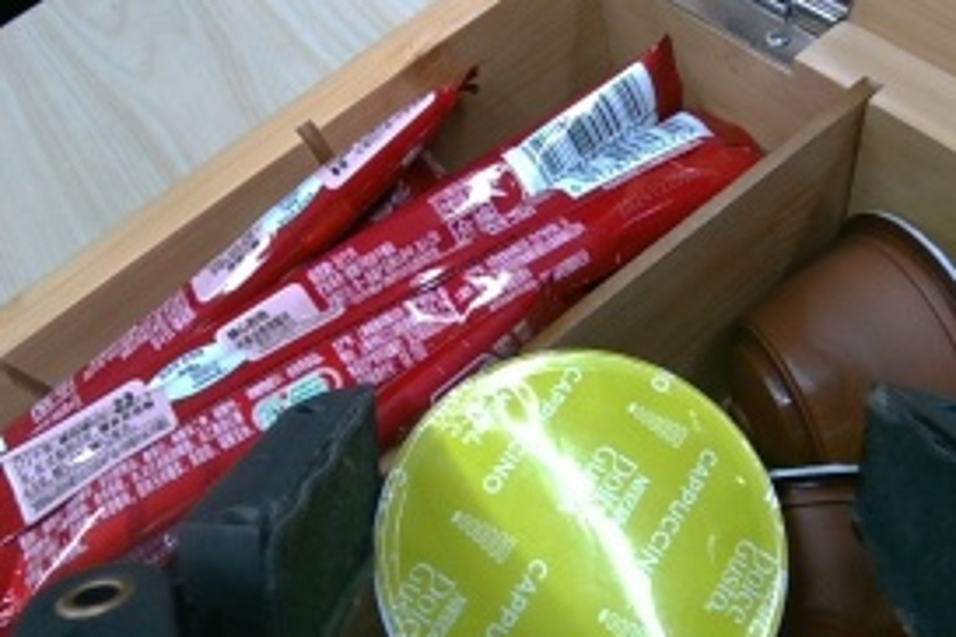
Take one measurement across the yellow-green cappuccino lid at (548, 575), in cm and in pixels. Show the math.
Actual size ≈ 5.1 cm
Opposite edges: (376, 575), (786, 575)
Apparent size = 786 − 376 = 410 px
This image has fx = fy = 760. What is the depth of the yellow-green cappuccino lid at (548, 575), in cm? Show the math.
Depth = focal length × actual size ÷ apparent size = 760 × 5.1 ÷ 410 = 9.5 cm
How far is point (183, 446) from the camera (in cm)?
11.0
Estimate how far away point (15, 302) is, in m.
0.138
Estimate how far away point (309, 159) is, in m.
0.144
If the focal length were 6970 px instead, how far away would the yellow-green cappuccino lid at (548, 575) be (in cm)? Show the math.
Depth = focal length × actual size ÷ apparent size = 6970 × 5.1 ÷ 410 = 86.7 cm
